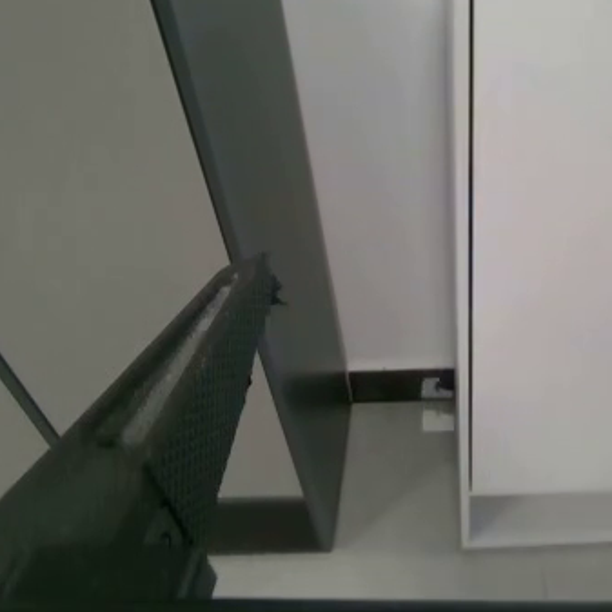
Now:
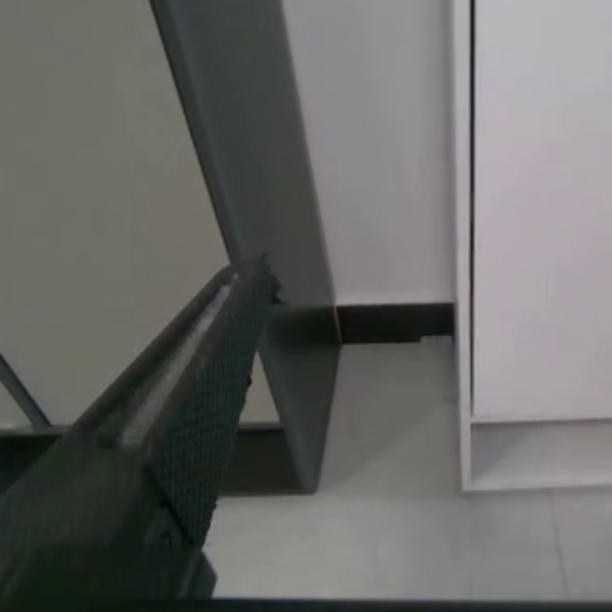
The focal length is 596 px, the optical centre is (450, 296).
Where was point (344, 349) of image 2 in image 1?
[354, 408]
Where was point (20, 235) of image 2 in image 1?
[89, 357]
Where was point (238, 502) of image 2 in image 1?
[258, 559]
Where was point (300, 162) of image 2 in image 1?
[319, 259]
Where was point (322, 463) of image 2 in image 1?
[337, 523]
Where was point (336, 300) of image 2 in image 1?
[348, 365]
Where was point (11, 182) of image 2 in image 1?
[85, 320]
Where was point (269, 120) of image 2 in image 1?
[295, 240]
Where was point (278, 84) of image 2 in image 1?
[302, 201]
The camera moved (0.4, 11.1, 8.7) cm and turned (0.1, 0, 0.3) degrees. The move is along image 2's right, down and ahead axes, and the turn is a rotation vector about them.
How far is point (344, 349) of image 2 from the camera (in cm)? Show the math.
In image 1: (354, 408)
Lens distortion: small
With the camera's turn undone = (354, 408) rotated by (-0.1, 0, -0.3) degrees = (355, 410)
Shift in y = 410 − 349 = 61 px
Pixels from centre = 410 − 296 = 114 px
Depth = (focal length × move down − pixels from centre × move ahead) / shift = (596 × 11.1 − 114 × 8.7) / 61 = (6615.6 − 991.8) / 61 = 5623.8 / 61 = 92.2 cm
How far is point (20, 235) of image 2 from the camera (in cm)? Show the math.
In image 1: (89, 357)
Lens distortion: small
With the camera's turn undone = (89, 357) rotated by (-0.1, 0, -0.3) degrees = (89, 360)
Shift in y = 360 − 235 = 125 px
Pixels from centre = 360 − 296 = 64 px
Depth = (focal length × move down − pixels from centre × move ahead) / shift = (596 × 11.1 − 64 × 8.7) / 125 = (6615.6 − 556.8) / 125 = 6058.8 / 125 = 48.5 cm
